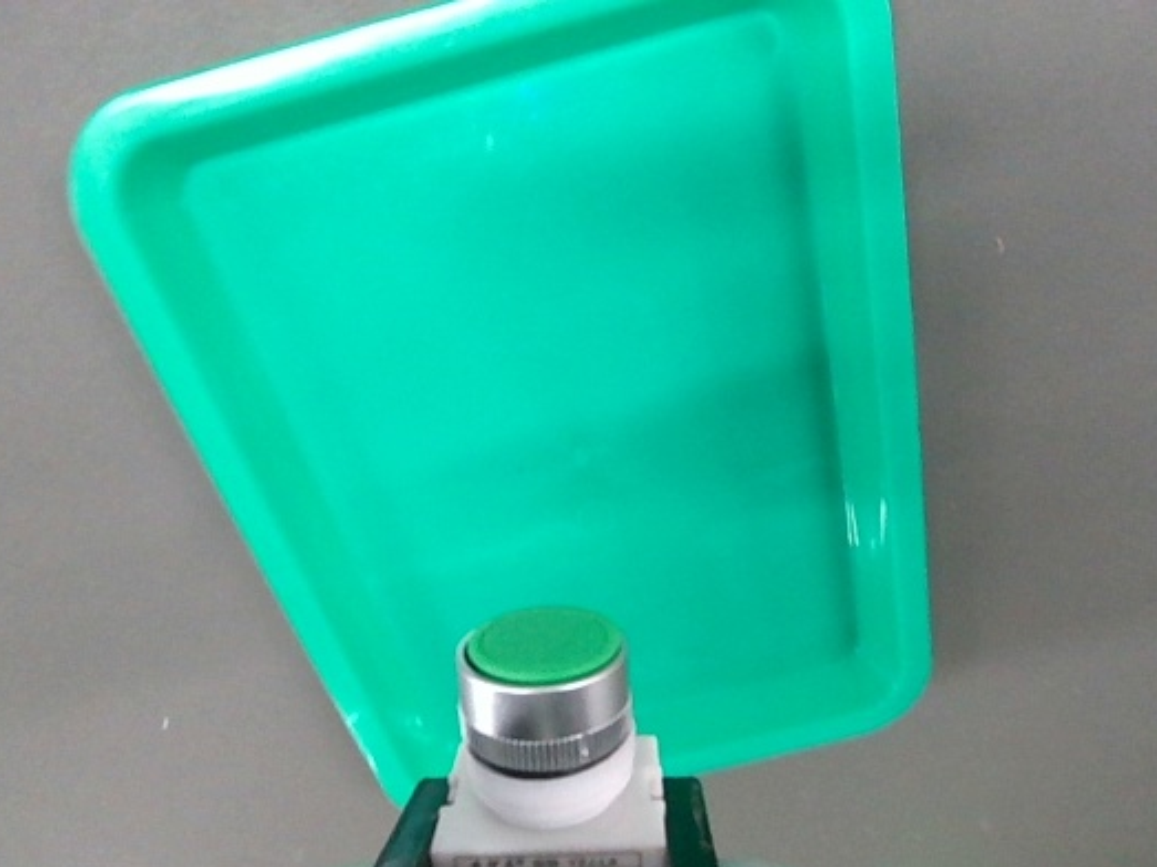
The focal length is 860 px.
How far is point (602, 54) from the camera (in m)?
0.281
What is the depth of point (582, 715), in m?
0.130
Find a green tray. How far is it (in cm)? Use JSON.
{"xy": [512, 297], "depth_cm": 32.0}
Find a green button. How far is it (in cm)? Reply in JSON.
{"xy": [532, 646], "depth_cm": 14.0}
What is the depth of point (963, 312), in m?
0.337
